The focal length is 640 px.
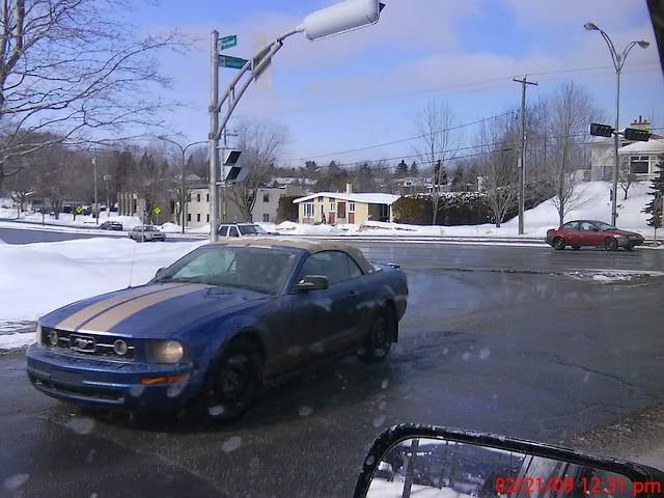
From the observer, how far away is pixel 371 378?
6898 mm

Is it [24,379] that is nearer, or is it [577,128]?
[24,379]

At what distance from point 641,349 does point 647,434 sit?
3.61 m

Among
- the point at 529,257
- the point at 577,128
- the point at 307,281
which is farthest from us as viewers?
the point at 577,128

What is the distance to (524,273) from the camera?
18.9 m

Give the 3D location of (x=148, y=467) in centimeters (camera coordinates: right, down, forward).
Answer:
(-124, 148, 435)

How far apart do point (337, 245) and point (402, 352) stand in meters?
1.81

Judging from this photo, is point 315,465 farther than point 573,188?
No

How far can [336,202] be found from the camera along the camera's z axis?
239 ft

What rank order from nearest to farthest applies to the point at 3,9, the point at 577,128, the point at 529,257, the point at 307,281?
the point at 307,281
the point at 3,9
the point at 529,257
the point at 577,128

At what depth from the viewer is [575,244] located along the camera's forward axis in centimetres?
3047

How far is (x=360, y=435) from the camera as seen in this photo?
16.9 ft

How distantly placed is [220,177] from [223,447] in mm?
10899

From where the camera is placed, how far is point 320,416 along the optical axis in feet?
18.2

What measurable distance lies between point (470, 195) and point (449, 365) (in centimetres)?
5637

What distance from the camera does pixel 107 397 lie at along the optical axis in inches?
188

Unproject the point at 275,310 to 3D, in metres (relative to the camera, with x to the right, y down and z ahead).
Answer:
(-0.50, 0.55, 5.72)

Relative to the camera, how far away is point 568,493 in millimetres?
1796

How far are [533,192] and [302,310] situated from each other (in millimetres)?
56626

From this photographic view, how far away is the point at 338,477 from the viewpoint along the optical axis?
431 cm

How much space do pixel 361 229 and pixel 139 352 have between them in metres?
52.5

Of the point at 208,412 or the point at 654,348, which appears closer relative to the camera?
the point at 208,412

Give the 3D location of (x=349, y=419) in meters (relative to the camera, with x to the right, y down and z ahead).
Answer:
(0.15, 1.46, 5.50)
